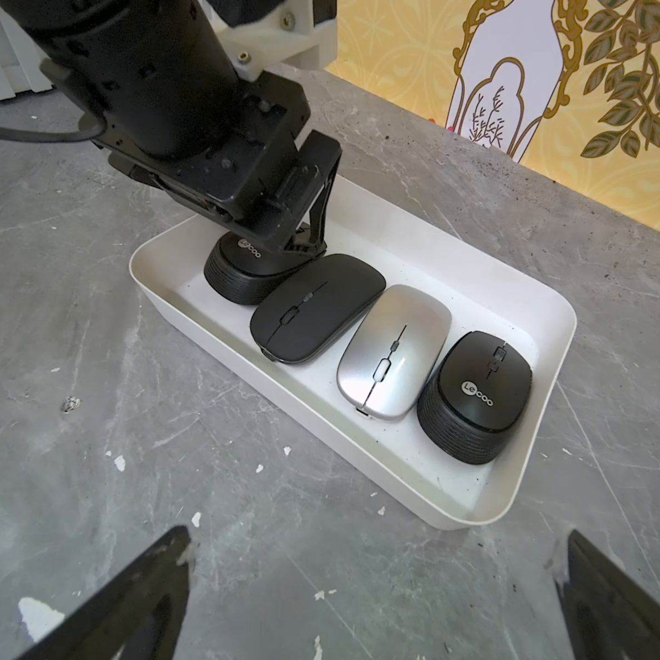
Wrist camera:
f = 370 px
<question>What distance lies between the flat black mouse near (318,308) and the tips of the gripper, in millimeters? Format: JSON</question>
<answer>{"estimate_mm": 192}</answer>
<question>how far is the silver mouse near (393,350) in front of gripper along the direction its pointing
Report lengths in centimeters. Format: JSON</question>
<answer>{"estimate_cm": 15.9}</answer>
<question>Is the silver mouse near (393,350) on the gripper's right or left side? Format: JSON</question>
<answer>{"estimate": "right"}</answer>
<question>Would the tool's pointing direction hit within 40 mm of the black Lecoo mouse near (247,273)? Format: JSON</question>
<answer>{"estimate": false}</answer>
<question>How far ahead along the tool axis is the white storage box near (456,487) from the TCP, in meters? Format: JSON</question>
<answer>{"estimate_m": 0.101}</answer>
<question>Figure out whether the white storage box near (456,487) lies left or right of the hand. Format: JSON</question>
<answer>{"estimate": "right"}</answer>
